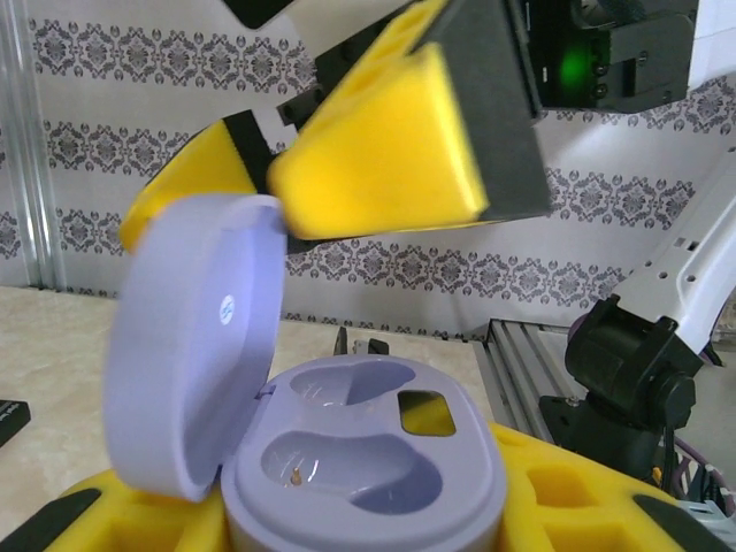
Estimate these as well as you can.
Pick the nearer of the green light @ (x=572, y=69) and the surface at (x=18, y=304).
the green light @ (x=572, y=69)
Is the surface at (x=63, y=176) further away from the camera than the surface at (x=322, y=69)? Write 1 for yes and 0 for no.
1
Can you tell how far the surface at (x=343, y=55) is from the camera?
around 0.152 metres
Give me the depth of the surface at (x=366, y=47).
around 0.146 metres
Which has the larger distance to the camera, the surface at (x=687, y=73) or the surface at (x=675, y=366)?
the surface at (x=675, y=366)
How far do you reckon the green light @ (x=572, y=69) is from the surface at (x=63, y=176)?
around 0.746 metres
